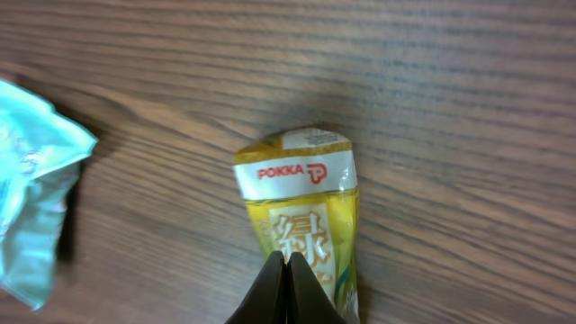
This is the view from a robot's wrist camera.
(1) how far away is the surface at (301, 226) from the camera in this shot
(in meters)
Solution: 0.131
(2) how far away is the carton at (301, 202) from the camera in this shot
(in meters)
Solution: 0.131
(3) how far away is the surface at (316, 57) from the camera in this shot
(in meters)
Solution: 0.156
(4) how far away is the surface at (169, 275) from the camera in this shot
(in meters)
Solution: 0.191
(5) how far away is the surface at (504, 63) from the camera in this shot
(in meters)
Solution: 0.142
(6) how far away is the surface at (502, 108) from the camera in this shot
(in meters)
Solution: 0.145
